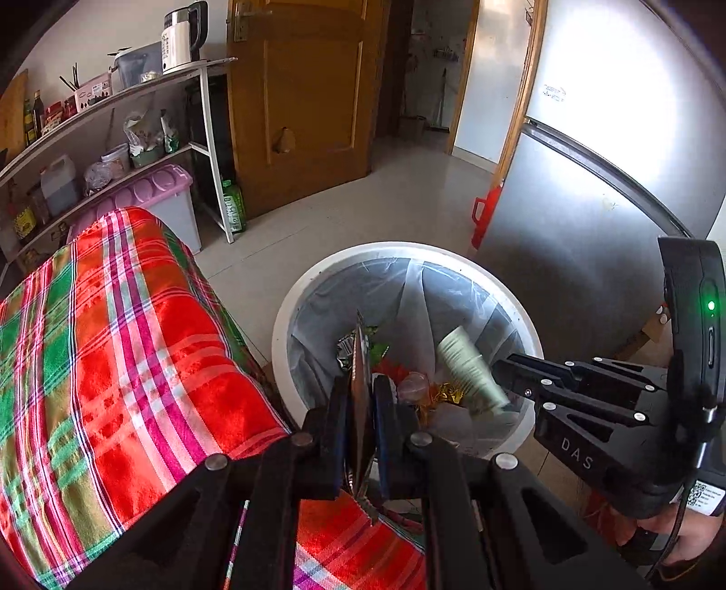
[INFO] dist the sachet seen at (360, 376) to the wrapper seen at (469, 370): 0.111 meters
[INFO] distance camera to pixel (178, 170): 0.805 meters
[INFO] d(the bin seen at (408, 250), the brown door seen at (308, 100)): 1.074 meters
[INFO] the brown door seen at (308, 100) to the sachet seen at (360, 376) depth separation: 0.813 meters
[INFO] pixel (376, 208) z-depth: 1.271 meters
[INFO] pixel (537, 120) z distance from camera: 0.377 meters
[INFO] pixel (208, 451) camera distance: 0.112 meters
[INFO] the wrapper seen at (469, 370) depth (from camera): 0.186 meters
